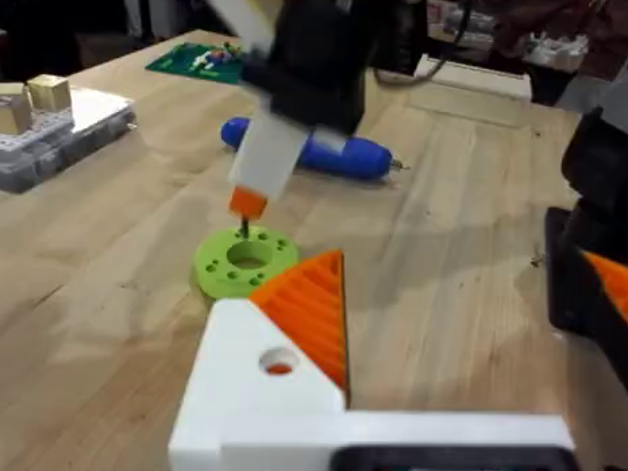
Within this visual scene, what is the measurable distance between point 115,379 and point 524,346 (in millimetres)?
306

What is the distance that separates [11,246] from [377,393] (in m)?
0.33

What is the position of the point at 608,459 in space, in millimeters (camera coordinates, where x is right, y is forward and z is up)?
(193, 310, -147)

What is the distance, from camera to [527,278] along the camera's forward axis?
45.7 centimetres

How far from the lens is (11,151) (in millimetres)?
490

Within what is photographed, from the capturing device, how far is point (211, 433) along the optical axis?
9.0 cm

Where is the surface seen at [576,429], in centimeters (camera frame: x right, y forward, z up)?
(18.0, 32.6, -13.3)

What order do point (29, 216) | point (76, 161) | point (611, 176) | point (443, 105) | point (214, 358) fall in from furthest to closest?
point (443, 105), point (76, 161), point (29, 216), point (611, 176), point (214, 358)

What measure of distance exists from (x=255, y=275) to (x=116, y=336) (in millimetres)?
109

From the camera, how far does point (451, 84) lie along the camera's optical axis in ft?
2.98

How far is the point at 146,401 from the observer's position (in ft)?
1.05

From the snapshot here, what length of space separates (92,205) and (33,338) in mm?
171

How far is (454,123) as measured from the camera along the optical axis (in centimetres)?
76.0

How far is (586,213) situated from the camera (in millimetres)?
402

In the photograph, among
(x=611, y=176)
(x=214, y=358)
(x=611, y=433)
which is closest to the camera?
(x=214, y=358)

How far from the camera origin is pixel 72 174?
0.54 metres

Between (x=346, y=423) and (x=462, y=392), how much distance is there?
28.8cm

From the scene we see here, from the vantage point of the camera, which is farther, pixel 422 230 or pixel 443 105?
pixel 443 105

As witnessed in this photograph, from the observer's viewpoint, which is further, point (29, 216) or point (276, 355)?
point (29, 216)

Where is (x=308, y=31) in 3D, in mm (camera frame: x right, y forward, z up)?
(-2, 248, 102)

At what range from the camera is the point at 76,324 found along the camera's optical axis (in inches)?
14.56

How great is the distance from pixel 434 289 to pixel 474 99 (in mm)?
550

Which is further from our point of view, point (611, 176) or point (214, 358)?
point (611, 176)
